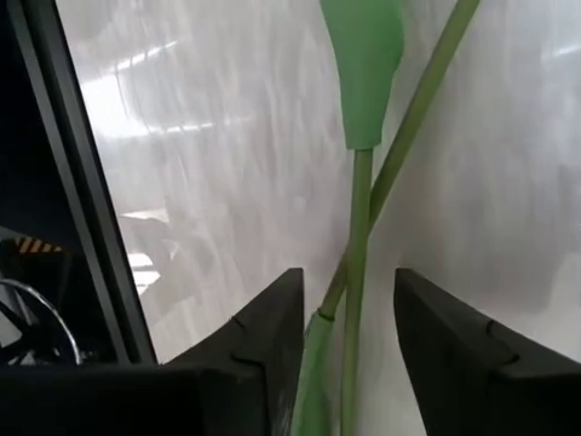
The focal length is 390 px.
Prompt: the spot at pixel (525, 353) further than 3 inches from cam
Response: no

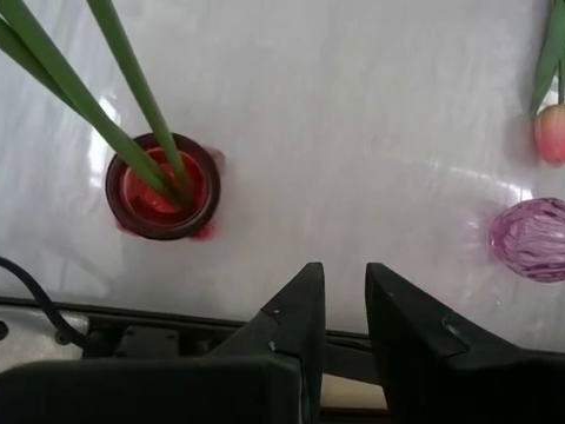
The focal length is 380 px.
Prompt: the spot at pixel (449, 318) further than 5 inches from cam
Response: no

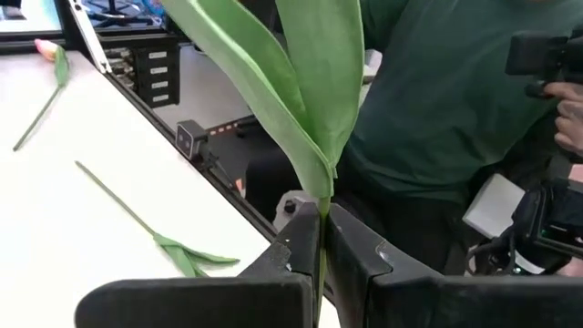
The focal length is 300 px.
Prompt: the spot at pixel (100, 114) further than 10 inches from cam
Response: yes

